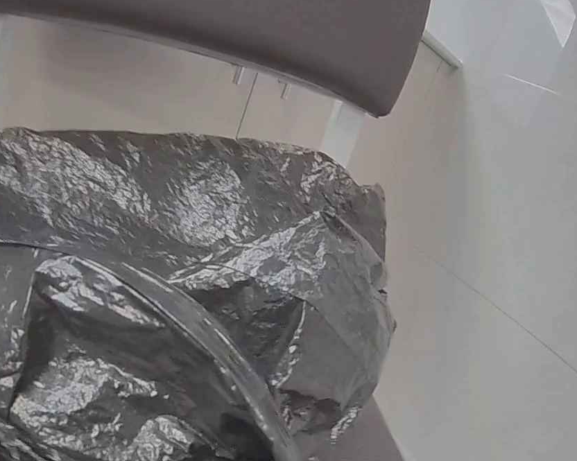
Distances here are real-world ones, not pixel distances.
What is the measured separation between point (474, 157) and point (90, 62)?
65.3 centimetres

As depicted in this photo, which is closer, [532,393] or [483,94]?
[532,393]

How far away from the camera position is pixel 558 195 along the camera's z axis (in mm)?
529

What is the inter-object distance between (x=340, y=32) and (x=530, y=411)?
674 millimetres

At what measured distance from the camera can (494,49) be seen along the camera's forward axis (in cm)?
62.8

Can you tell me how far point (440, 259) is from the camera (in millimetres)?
702

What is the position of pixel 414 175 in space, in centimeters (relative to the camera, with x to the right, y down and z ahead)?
(27.3, -12.5, 76.4)

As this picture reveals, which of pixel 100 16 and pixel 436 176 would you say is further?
pixel 436 176

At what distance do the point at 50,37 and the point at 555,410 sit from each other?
3.006 feet

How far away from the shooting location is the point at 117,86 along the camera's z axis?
41.1 centimetres

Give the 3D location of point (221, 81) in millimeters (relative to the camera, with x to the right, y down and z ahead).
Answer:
(-91, -204, 479)

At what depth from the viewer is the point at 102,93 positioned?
40.5cm

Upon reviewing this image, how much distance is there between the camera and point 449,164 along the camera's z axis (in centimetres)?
70.0

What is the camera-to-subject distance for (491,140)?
0.632 meters

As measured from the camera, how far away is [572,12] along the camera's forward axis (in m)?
0.504

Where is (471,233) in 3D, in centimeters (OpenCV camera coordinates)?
(35.5, -0.2, 65.4)

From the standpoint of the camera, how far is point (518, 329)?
1.846 ft

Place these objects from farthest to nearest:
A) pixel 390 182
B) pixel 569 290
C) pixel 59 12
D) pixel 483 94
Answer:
1. pixel 390 182
2. pixel 483 94
3. pixel 569 290
4. pixel 59 12

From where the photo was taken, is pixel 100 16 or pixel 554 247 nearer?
pixel 100 16

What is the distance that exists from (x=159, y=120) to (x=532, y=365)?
2.369 ft

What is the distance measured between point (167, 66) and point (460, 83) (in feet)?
1.875

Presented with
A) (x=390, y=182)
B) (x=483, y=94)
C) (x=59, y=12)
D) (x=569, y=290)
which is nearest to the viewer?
(x=59, y=12)

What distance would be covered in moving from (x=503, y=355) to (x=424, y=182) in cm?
38.8
